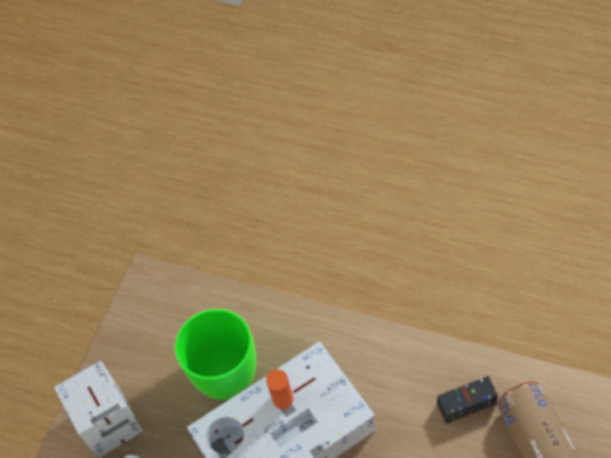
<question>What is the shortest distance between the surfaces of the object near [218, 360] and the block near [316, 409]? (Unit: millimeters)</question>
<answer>9</answer>
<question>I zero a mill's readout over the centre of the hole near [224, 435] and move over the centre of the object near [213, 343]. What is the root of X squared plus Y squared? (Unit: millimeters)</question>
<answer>90</answer>
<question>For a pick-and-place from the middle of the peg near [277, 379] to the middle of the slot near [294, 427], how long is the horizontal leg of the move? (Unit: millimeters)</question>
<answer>35</answer>
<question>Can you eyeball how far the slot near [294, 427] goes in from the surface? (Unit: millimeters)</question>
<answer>14</answer>
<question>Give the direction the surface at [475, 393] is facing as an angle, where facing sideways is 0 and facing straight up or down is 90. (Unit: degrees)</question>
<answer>90</answer>
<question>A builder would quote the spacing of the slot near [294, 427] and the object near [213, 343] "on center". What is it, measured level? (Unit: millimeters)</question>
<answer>119</answer>
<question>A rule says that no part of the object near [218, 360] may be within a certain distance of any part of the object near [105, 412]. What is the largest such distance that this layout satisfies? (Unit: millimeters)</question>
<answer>69</answer>
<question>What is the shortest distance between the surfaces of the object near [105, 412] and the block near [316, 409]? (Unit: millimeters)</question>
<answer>60</answer>
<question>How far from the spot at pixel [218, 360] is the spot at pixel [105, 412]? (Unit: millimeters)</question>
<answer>151</answer>
